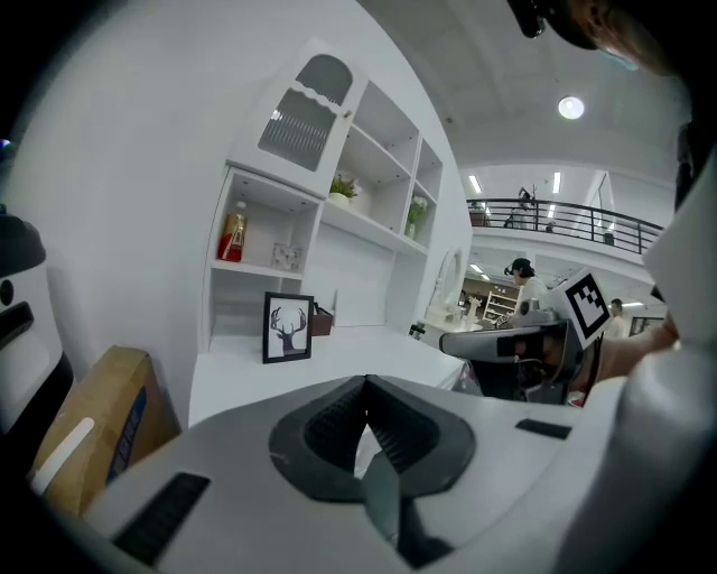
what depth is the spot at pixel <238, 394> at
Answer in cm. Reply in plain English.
Along the camera's viewing axis, the spot at pixel <238, 394> is 28.8 cm out.
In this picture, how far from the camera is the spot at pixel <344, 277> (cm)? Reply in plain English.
The range from the camera to the spot at pixel <344, 277> is 90.8 cm.
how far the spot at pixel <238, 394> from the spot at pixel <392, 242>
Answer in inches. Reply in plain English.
The direct distance between the spot at pixel <238, 394> and the spot at pixel <392, 242> works out to 34.6 in.
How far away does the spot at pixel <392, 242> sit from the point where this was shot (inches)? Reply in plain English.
The spot at pixel <392, 242> is at a depth of 34.5 in.
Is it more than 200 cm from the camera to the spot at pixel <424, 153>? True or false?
false
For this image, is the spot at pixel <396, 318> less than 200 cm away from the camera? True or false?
true
